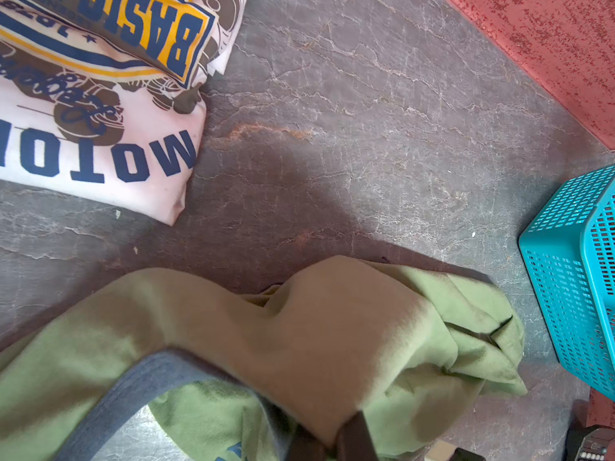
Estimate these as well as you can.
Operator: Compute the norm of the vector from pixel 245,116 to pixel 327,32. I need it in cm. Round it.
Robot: approx. 13 cm
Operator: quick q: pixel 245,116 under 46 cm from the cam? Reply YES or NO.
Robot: YES
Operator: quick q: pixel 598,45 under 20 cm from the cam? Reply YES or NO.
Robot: NO
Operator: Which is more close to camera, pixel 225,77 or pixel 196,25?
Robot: pixel 196,25
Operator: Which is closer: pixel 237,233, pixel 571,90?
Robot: pixel 237,233
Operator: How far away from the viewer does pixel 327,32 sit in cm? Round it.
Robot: approx. 30 cm
